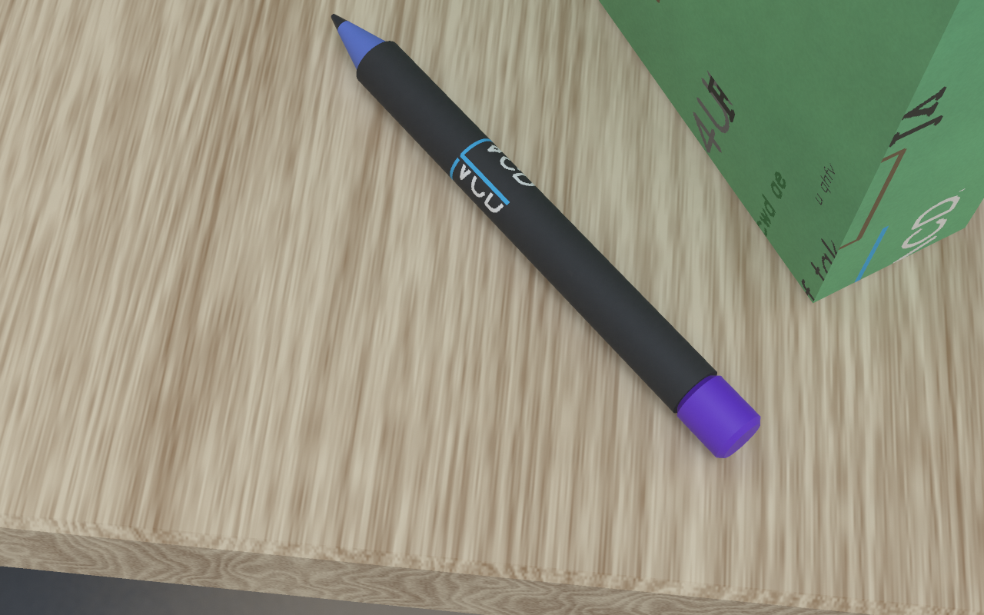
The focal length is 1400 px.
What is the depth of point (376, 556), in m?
0.24
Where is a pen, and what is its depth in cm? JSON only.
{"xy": [553, 244], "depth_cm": 25.4}
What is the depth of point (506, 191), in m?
0.26
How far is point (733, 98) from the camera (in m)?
0.25
